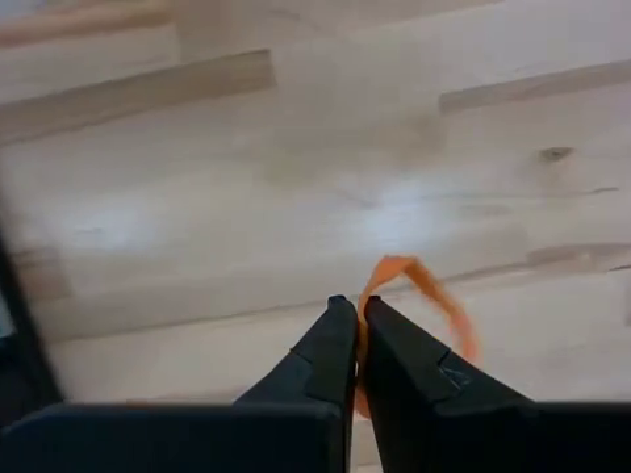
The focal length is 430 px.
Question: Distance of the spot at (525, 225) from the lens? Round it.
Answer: 27 centimetres

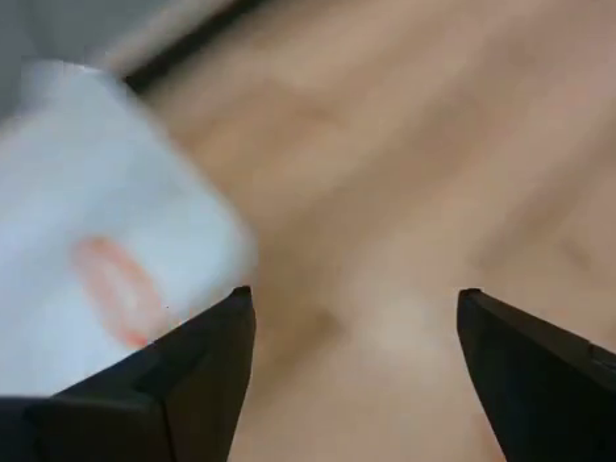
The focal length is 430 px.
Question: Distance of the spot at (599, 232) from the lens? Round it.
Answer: 30 centimetres

